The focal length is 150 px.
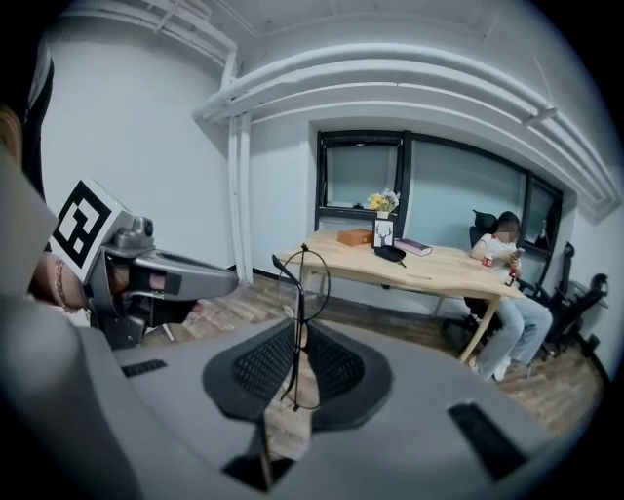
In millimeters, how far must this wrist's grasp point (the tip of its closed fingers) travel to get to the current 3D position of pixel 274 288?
1705

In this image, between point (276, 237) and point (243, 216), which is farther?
point (276, 237)

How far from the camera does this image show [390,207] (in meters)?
0.914

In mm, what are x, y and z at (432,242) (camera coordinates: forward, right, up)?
(1354, 1406, 79)

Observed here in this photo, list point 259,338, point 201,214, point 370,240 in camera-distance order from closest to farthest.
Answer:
point 259,338 < point 370,240 < point 201,214

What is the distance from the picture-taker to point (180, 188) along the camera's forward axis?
1153mm

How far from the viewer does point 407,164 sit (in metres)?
1.168

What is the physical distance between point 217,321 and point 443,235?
2.447 meters

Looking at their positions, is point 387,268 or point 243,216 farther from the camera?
point 243,216

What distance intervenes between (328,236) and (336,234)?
121 mm

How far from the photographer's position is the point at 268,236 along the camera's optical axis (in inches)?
66.78

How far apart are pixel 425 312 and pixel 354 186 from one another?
1.613 m

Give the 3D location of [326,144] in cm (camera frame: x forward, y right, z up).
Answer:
(141.6, 21.4, 116.8)

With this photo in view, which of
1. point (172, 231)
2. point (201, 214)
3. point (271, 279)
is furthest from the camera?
point (271, 279)

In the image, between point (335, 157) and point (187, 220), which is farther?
point (335, 157)

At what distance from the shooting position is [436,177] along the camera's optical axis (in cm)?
114.9

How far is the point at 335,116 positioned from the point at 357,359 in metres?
1.614

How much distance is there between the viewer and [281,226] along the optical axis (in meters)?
1.586

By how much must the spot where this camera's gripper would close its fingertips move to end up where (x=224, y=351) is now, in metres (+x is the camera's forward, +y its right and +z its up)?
(-0.047, -0.034, 0.003)

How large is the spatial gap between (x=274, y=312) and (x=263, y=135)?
73.87 inches

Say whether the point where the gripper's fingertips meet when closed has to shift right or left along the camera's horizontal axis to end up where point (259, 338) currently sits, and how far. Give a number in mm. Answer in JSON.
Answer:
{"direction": "left", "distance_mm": 21}

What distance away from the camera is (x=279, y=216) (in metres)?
1.560

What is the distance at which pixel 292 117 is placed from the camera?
118.9cm

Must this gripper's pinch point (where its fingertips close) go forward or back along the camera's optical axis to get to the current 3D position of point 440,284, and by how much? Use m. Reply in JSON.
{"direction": "forward", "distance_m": 0.395}

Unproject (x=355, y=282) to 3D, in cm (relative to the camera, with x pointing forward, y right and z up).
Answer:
(170.2, 58.6, -39.8)

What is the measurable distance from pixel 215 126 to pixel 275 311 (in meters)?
2.238

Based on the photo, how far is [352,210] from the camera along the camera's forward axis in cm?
155.7
